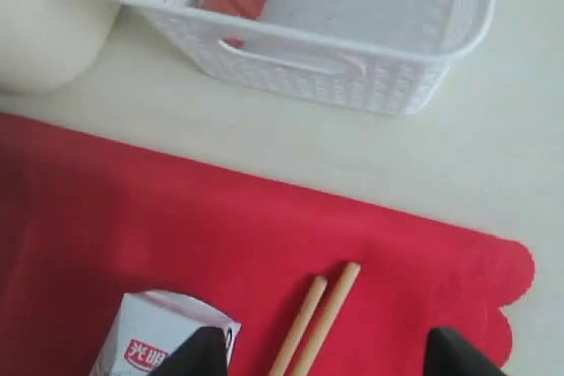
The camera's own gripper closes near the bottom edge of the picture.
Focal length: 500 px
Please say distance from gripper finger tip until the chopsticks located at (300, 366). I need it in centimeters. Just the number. 12
